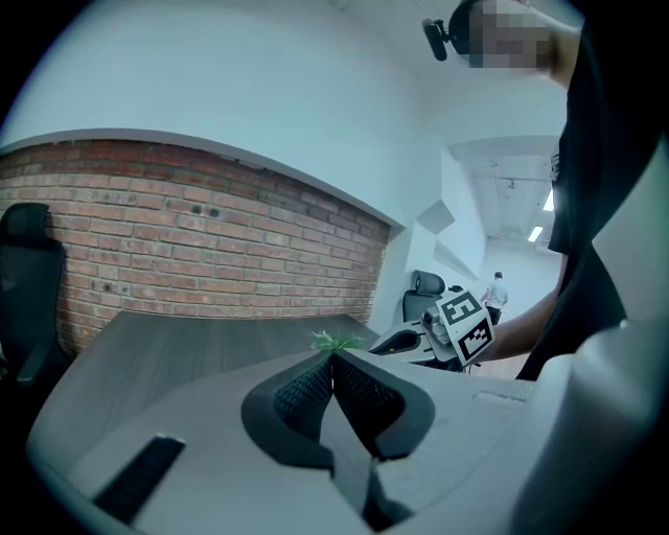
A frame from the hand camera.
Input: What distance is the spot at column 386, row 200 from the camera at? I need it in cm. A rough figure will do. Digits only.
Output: 84
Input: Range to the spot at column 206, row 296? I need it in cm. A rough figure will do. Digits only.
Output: 53
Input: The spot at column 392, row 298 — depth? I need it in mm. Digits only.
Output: 1027
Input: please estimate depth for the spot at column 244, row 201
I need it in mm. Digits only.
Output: 557
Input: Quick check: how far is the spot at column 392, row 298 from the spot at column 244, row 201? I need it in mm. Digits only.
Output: 1012
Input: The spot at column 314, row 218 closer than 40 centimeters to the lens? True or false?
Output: False
